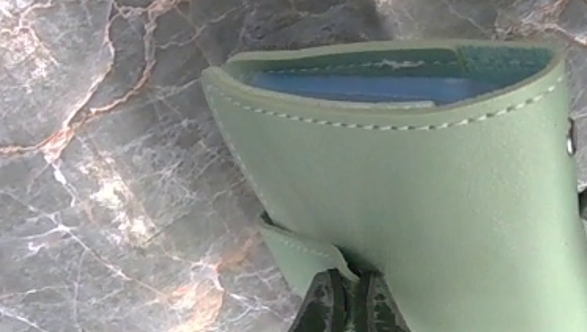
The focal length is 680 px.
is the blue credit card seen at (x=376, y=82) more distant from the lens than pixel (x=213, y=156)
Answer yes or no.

No

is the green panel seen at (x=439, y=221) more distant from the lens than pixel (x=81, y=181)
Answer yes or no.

No

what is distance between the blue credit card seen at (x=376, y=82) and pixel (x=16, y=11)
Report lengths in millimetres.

About 79 millimetres

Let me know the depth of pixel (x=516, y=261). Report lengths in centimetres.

About 13.7 centimetres

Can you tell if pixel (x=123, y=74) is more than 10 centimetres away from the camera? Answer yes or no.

Yes

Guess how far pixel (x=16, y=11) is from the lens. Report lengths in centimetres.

About 15.3 centimetres

